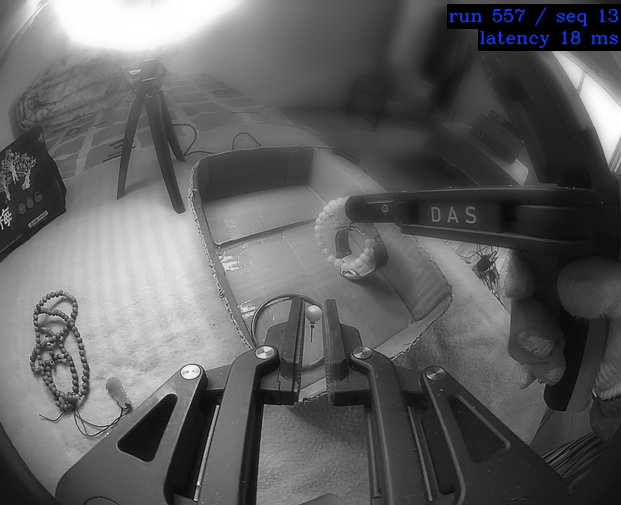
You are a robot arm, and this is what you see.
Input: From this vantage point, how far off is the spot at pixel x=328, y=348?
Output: 8.6 centimetres
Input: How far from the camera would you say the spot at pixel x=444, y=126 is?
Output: 121.5 centimetres
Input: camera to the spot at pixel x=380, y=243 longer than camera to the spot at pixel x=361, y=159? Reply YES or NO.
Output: NO
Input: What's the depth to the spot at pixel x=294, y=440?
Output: 13.6 centimetres
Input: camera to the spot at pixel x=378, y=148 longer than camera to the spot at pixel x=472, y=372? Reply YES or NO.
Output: YES
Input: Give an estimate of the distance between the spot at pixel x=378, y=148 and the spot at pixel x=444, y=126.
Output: 47.8 centimetres
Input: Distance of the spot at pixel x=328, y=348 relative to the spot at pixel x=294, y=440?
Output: 12.2 centimetres
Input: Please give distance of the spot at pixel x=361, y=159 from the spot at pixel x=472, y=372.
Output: 116.7 centimetres
